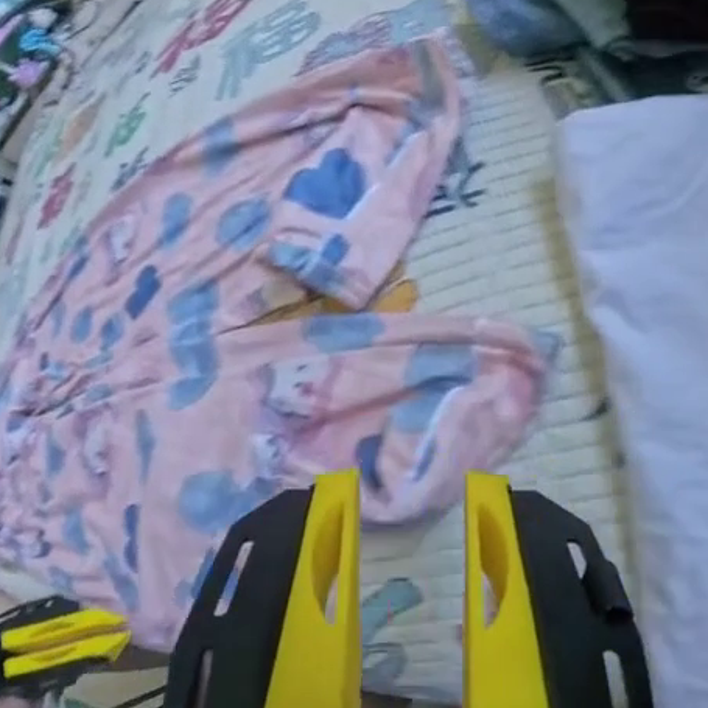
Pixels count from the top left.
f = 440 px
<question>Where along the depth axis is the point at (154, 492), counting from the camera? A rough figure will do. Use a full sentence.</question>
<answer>The point at (154, 492) sits 320 mm from the camera.</answer>
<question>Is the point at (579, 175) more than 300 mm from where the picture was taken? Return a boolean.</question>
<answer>false</answer>
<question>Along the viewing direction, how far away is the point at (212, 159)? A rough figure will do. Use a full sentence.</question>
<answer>The picture puts the point at (212, 159) at a depth of 390 mm.</answer>
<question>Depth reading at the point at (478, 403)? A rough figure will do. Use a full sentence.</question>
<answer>The estimated depth of the point at (478, 403) from the camera is 210 mm.</answer>
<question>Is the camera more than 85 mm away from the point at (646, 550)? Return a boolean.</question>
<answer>true</answer>
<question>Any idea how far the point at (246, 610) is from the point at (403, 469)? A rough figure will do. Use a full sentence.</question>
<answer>The distance from the point at (246, 610) to the point at (403, 469) is 151 mm.</answer>
